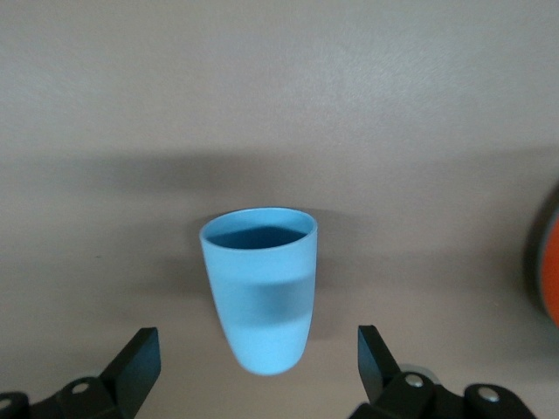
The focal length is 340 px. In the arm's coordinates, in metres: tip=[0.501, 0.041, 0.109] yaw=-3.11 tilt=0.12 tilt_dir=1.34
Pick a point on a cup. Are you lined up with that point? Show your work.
Cup: pixel (266, 313)
Where the gripper would land: (266, 285)
Gap right in the picture ≈ -0.001 m
Gap up in the picture ≈ -0.021 m
Picture right, in the arm's axes = (cos(yaw), sin(yaw)) = (cos(-3.11), sin(-3.11)) = (-1.000, -0.032)
Picture up, in the arm's axes = (-sin(yaw), cos(yaw)) = (0.032, -1.000)
Move = gap right × picture right + gap up × picture up = -0.001 × (-1.000, -0.032) + (-0.021) × (0.032, -1.000) = (0.000, 0.021) m
Target = tip + move = (0.501, 0.041) + (0.000, 0.021) = (0.501, 0.062) m
Distance to move = √(0.000² + 0.021²) = 0.021 m
Lined up (within 0.02 m)? 0.021 ≥ 0.02, so no
